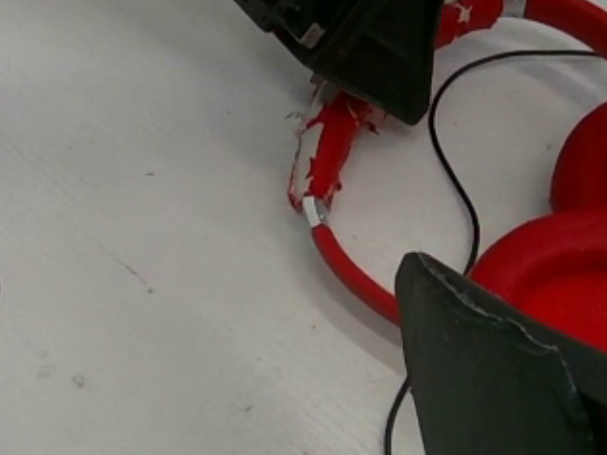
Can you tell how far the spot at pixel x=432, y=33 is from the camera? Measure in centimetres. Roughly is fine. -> 30
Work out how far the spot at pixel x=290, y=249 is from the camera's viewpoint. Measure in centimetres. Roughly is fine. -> 33
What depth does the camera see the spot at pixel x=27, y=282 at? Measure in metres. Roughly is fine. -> 0.33
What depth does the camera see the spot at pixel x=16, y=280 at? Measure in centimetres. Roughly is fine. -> 33
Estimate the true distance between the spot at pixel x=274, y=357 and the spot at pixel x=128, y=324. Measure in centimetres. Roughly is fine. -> 6
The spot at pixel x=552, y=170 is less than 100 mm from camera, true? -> No
